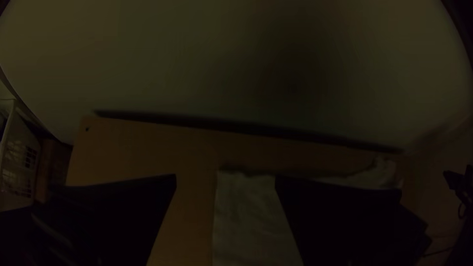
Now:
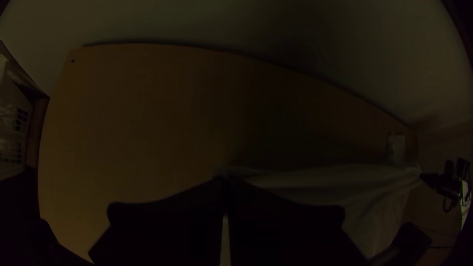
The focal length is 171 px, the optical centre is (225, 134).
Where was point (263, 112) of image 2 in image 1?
[251, 181]
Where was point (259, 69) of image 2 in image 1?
[248, 142]
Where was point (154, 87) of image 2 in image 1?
[163, 165]
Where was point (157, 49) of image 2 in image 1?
[162, 128]
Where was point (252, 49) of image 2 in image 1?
[242, 121]
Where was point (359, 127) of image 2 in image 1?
[342, 174]
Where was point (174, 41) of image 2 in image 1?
[175, 117]
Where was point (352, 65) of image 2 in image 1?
[333, 121]
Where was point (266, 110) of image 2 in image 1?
[254, 179]
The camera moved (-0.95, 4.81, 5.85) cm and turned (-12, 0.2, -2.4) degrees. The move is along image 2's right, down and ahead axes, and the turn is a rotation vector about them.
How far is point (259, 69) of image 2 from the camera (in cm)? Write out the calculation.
Same point in image 1: (248, 142)
Lens distortion: too large to triangulate
Depth by eye ≈ 22.6 cm
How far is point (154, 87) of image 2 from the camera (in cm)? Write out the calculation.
Same point in image 1: (163, 165)
Lens distortion: too large to triangulate
Depth by eye ≈ 19.0 cm
